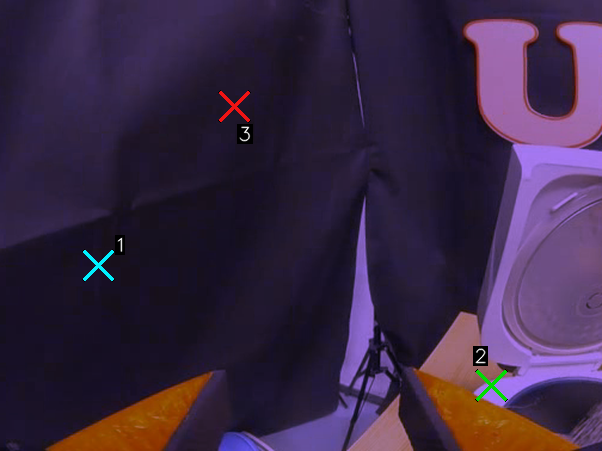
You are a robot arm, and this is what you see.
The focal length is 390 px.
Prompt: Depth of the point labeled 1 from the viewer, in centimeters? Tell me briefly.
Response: 49.2 centimetres or so.

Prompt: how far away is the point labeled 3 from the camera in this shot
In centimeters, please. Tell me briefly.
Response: It's about 62.7 centimetres away.

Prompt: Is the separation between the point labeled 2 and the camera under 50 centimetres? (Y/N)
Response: Y

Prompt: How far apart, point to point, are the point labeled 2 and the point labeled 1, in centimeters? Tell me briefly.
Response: approx 52.7 centimetres

